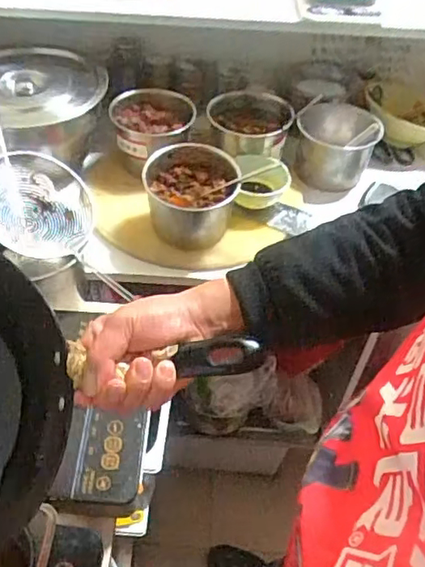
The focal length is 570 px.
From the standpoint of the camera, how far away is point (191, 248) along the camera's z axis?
0.97 m

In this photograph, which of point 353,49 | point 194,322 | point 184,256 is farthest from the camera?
point 353,49

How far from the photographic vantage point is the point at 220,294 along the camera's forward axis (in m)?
0.47

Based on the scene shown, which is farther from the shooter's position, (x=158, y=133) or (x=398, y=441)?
(x=158, y=133)

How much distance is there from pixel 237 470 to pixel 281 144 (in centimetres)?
81.7

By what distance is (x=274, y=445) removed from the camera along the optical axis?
4.009 ft

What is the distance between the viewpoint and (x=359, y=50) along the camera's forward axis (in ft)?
4.00

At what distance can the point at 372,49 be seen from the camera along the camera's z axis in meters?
1.22

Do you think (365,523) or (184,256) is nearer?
(365,523)

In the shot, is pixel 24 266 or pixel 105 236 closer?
pixel 24 266

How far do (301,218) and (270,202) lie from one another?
69 millimetres

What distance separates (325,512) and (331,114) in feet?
2.90

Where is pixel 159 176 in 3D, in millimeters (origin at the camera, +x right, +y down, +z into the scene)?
(-88, -172, 949)

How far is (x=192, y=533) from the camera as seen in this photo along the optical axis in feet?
4.21

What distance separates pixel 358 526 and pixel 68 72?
98.1 cm

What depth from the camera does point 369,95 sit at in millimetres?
1183

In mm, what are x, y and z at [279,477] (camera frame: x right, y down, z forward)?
(167, 489, 1400)

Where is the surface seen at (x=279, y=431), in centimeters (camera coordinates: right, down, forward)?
(14.3, 32.0, 121.1)

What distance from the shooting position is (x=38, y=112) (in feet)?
3.15

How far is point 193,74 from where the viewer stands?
122.7 centimetres

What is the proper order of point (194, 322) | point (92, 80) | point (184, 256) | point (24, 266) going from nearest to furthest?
point (194, 322)
point (24, 266)
point (184, 256)
point (92, 80)

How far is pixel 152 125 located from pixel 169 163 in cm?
16.3

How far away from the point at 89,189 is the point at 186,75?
0.37m
